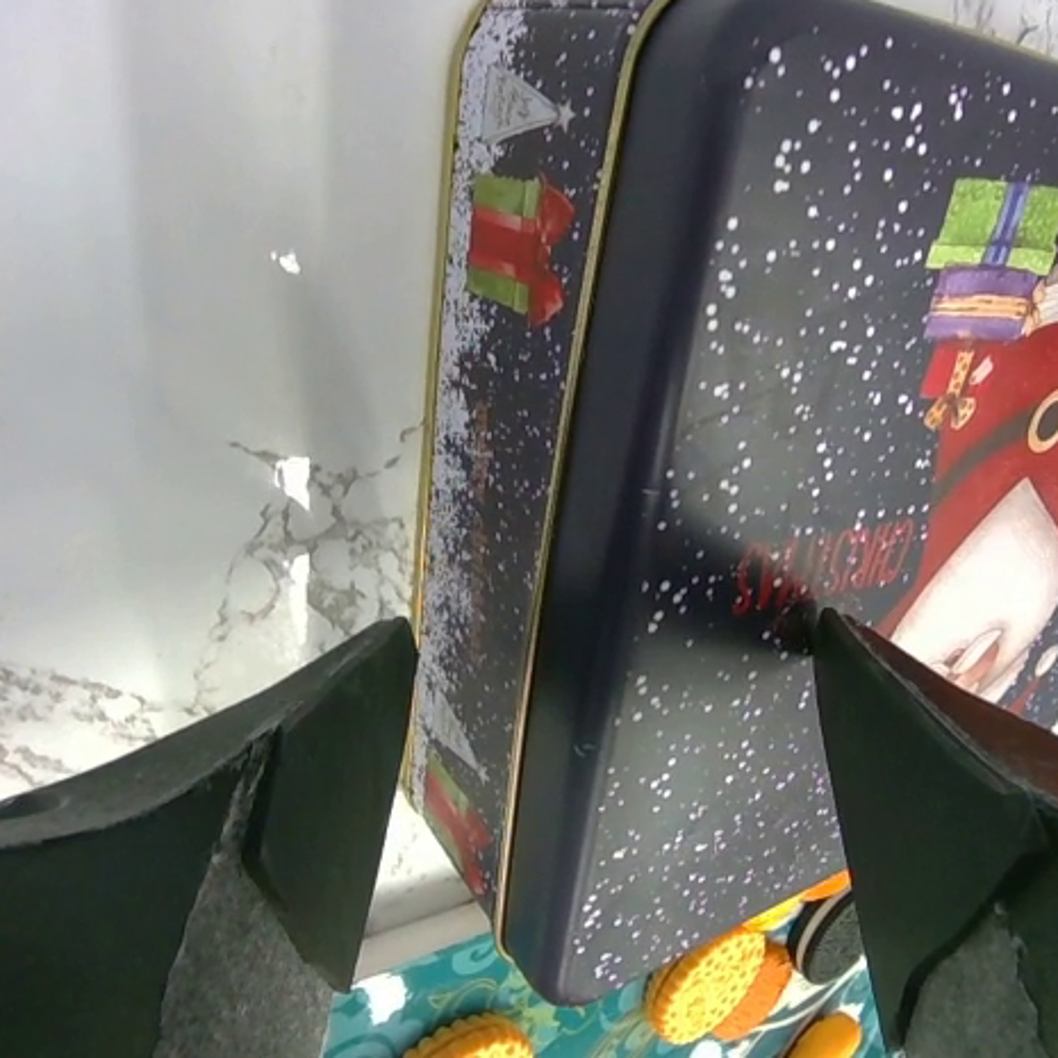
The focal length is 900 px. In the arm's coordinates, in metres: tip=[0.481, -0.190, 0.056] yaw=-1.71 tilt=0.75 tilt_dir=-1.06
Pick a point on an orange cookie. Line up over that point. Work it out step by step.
Orange cookie: pixel (692, 995)
Where the gripper would land: (608, 630)
Offset right in the picture ≈ 0.057 m
Offset up in the picture ≈ -0.184 m
Picture right, in the arm's axes = (cos(yaw), sin(yaw)) = (cos(-1.71), sin(-1.71)) = (-0.139, -0.990)
Picture up, in the arm's axes = (-sin(yaw), cos(yaw)) = (0.990, -0.139)
Move = offset right × picture right + offset up × picture up = 0.057 × (-0.139, -0.990) + (-0.184) × (0.990, -0.139) = (-0.190, -0.031) m
New position = tip + move = (0.481, -0.190) + (-0.190, -0.031) = (0.291, -0.221) m
Distance to move = √((-0.190)² + (-0.031)²) = 0.193 m
Lined up to begin with (within 0.02 m)? 0.193 ≥ 0.02, so no
